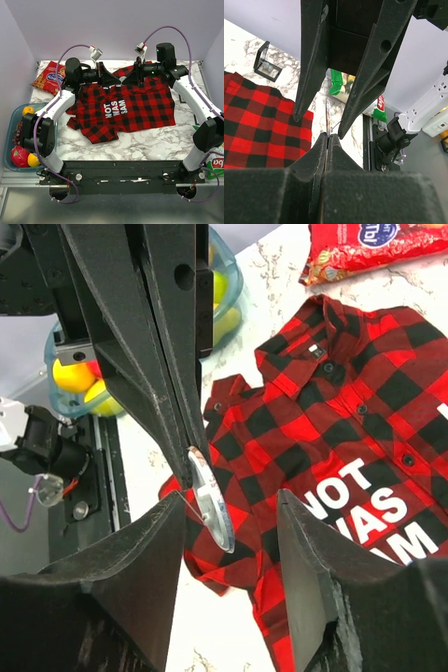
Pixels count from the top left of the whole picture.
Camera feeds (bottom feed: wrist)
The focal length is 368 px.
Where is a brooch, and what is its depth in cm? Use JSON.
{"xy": [207, 496], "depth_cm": 13.4}
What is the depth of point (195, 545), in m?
0.447
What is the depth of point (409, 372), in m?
0.402
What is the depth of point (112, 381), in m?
0.181
